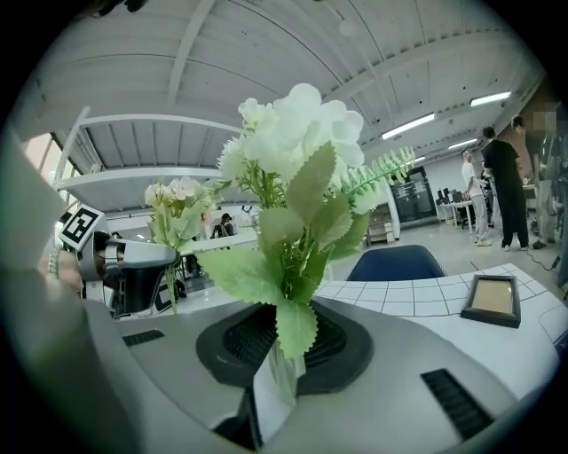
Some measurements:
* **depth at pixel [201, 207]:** 22.0 cm
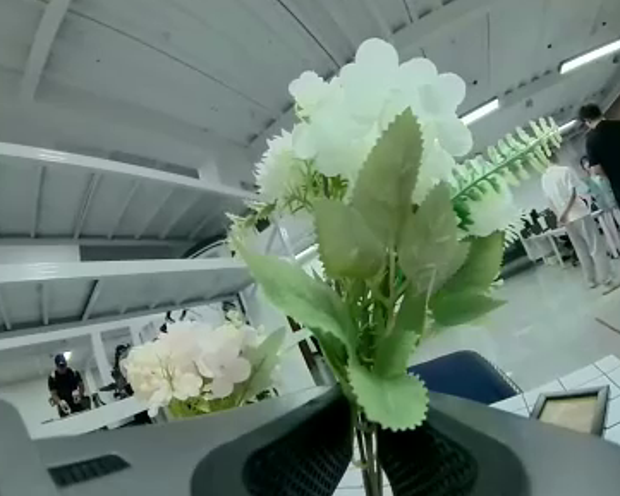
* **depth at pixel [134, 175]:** 101.8 cm
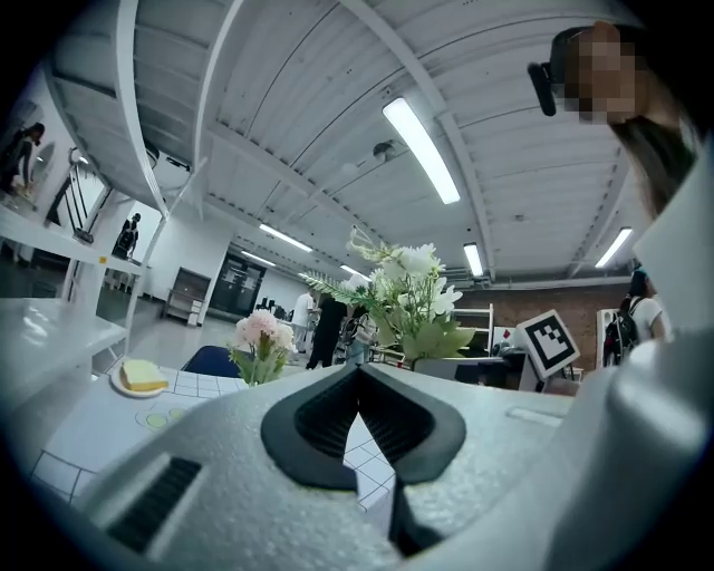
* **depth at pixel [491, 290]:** 366.2 cm
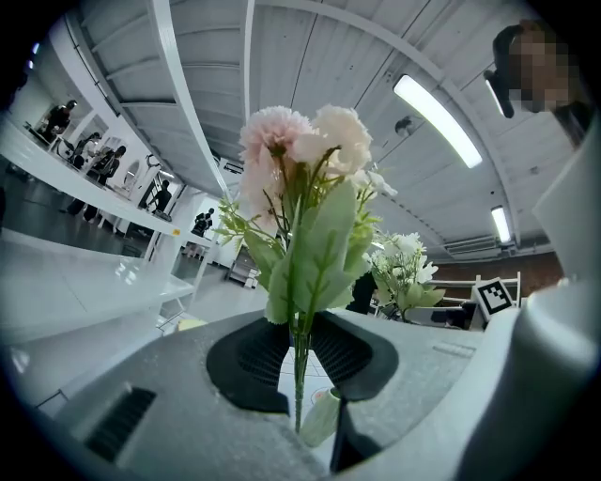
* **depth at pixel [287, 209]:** 10.0 cm
